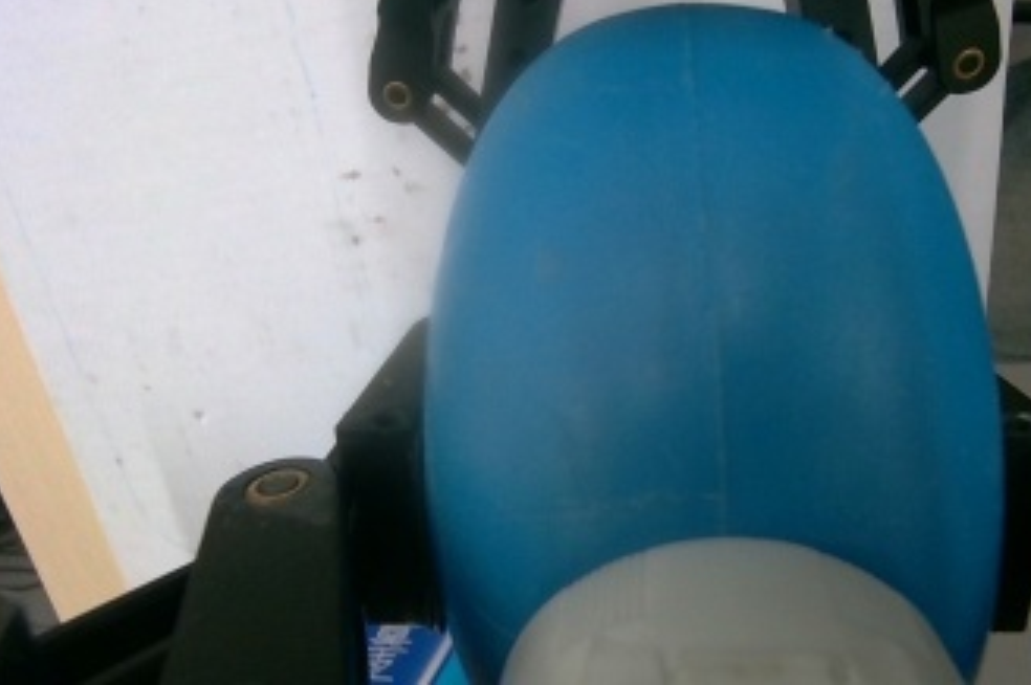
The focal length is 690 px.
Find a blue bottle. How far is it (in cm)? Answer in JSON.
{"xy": [711, 322], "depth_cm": 6.7}
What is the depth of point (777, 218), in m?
0.069
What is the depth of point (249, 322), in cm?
35.7
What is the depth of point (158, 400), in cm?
38.2
